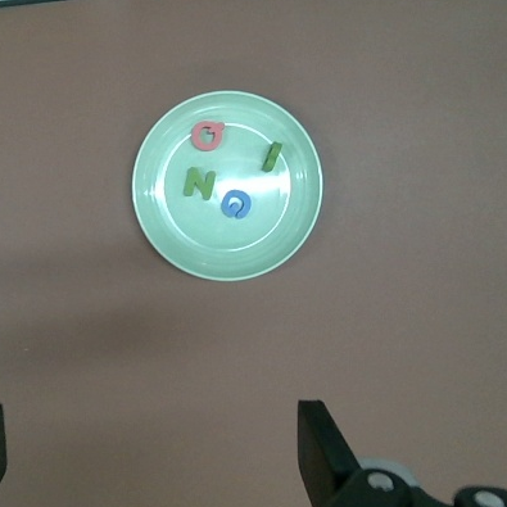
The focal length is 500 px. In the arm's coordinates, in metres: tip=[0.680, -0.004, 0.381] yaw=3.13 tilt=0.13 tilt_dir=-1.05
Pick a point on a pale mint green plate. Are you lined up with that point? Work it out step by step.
Pale mint green plate: at (213, 245)
Spot straight below the gripper: (194, 280)
Gap right in the picture ≈ 0.022 m
Gap up in the picture ≈ 0.038 m
Picture right, in the arm's axes = (cos(yaw), sin(yaw)) = (cos(3.13), sin(3.13)) = (-1.000, 0.012)
Picture up, in the arm's axes = (-sin(yaw), cos(yaw)) = (-0.012, -1.000)
Move = gap right × picture right + gap up × picture up = 0.022 × (-1.000, 0.012) + 0.038 × (-0.012, -1.000) = (-0.022, -0.038) m
New position = tip + move = (0.680, -0.004) + (-0.022, -0.038) = (0.658, -0.042) m
Length of the move = √((-0.022)² + (-0.038)²) = 0.044 m
Lined up (within 0.02 m)? 0.044 ≥ 0.02, so no
